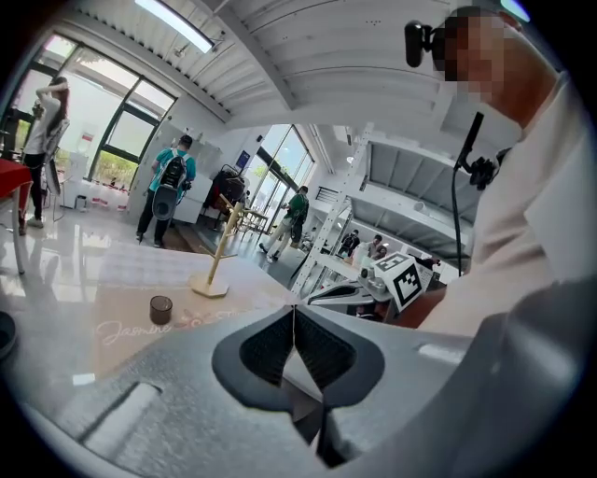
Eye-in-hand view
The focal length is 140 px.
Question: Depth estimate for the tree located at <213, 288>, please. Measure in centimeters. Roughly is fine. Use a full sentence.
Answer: Seen from the camera, the tree located at <213, 288> lies at a depth of 46 centimeters.

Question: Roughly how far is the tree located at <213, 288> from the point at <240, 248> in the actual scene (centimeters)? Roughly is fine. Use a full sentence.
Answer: Measured in 3D, the distance from the tree located at <213, 288> to the point at <240, 248> is 248 centimeters.

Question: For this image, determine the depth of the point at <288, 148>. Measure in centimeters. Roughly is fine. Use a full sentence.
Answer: The point at <288, 148> lies at roughly 499 centimeters from the camera.

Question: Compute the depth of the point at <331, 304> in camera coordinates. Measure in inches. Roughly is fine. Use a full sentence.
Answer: The camera is separated from the point at <331, 304> by 8 inches.

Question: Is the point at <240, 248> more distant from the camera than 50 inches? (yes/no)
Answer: yes

